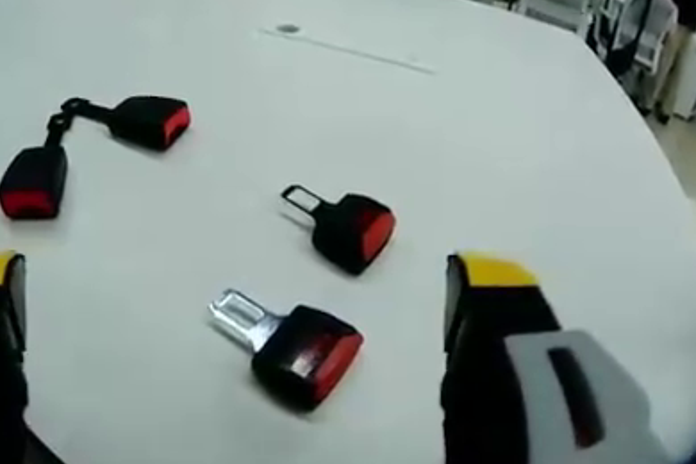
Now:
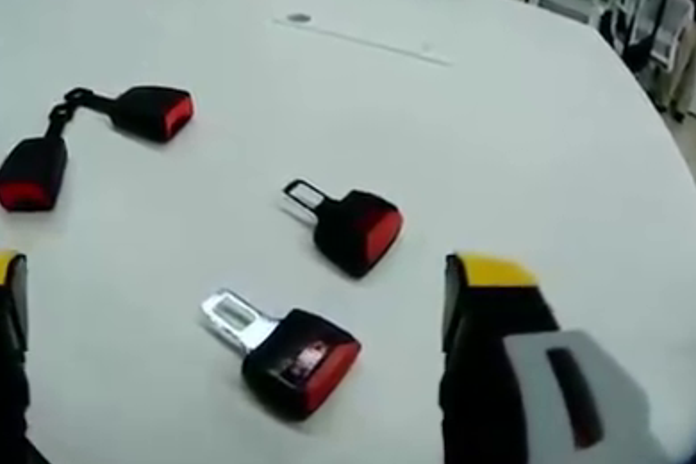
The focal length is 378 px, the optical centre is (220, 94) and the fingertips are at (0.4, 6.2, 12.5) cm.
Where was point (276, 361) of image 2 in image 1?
[285, 354]
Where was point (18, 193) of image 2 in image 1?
[22, 202]
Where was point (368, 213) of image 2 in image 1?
[363, 215]
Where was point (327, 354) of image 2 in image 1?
[333, 346]
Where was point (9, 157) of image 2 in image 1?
[11, 167]
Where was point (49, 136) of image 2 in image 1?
[48, 145]
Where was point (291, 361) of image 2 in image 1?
[300, 353]
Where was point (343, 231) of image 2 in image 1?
[340, 232]
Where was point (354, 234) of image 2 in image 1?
[351, 235]
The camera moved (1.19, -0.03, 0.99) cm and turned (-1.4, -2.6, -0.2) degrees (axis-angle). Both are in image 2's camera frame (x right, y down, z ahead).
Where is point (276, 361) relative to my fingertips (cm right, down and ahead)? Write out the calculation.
In image 1: (285, 354)
Lens distortion: noticeable, but triangulation still works here
Without the rotation = (285, 354) rotated by (1.4, 2.6, 0.2) degrees = (301, 343)
Disparity in x = 301 − 276 = 25 px
Pixels from centre = 301 − 220 = 81 px
Depth = (focal length × move right − pixels from centre × move ahead) ÷ disparity = (378 × 1.19 − 81 × 0.99) ÷ 25 = (449.82 − 80.19) ÷ 25 = 369.63 ÷ 25 = 14.8 cm
Right of the camera ≈ 2.7 cm
Down from the camera ≈ 12.9 cm
Offset = (right, down, depth) − fingertips = (2.7, 12.9, 14.8) − (0.4, 6.2, 12.5) = (2.3, 6.7, 2.3) cm
Would closing now pinch that exact spot? no
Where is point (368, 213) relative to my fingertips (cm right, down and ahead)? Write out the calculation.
In image 1: (363, 215)
Lens distortion: noticeable, but triangulation still works here
Without the rotation = (363, 215) rotated by (1.4, 2.6, 0.2) degrees = (381, 208)
Disparity in x = 381 − 368 = 13 px
Pixels from centre = 381 − 220 = 161 px
Depth = (focal length × move right − pixels from centre × move ahead) ÷ disparity = (378 × 1.19 − 161 × 0.99) ÷ 13 = (449.82 − 159.39) ÷ 13 = 290.43 ÷ 13 = 22.3 cm
Right of the camera ≈ 9.6 cm
Down from the camera ≈ 7.8 cm
Offset = (right, down, depth) − fingertips = (9.6, 7.8, 22.3) − (0.4, 6.2, 12.5) = (9.2, 1.6, 9.8) cm
Would closing now pinch that exact spot? no
